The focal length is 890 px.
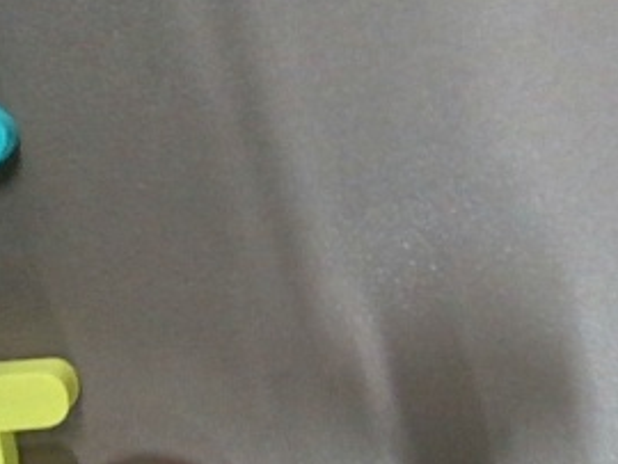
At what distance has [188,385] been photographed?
0.146 m

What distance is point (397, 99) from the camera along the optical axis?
0.140 m

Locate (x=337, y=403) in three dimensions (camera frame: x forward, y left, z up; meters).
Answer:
(0.148, -0.005, -0.028)

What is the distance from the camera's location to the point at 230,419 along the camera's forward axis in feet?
0.484

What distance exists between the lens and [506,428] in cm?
15.1

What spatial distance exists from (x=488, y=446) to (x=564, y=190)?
4.5cm

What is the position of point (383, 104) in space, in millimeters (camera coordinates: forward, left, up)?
(140, -12, 20)

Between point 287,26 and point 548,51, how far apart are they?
41mm

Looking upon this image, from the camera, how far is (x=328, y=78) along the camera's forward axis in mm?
139

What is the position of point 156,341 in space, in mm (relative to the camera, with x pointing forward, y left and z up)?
(145, 25, -18)

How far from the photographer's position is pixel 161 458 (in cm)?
14.8

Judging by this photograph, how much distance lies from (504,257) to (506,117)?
2.3 cm

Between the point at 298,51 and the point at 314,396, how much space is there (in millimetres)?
56

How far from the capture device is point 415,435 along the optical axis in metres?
0.150

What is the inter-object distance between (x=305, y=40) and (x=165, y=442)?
0.229 ft

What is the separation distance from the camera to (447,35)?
13.9 centimetres

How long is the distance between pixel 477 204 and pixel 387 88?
2.4 centimetres

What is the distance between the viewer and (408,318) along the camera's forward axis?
14.6 cm
